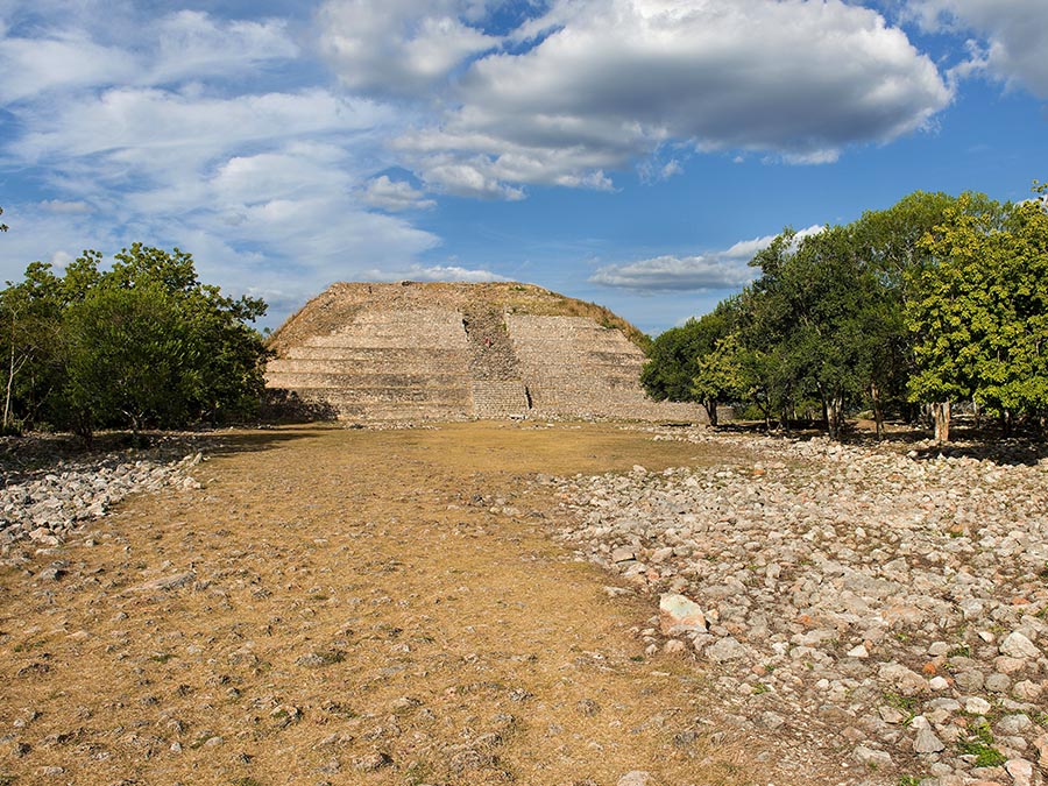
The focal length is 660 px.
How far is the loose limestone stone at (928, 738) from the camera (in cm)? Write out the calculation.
Endpoints: (912, 744), (944, 745)
True span ≈ 26.9 cm
Apparent span = √((944 − 912)² + (745 − 744)²) = 32 px
Distance from the camera = focal length × true span / apparent span = 660 × 26.9 / 32 = 554.8 cm
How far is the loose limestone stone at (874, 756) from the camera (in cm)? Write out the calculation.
Endpoints: (852, 752), (892, 762)
True span ≈ 34.8 cm
Apparent span = √((892 − 852)² + (762 − 752)²) = 41 px
Distance from the camera = focal length × true span / apparent span = 660 × 34.8 / 41 = 560.2 cm
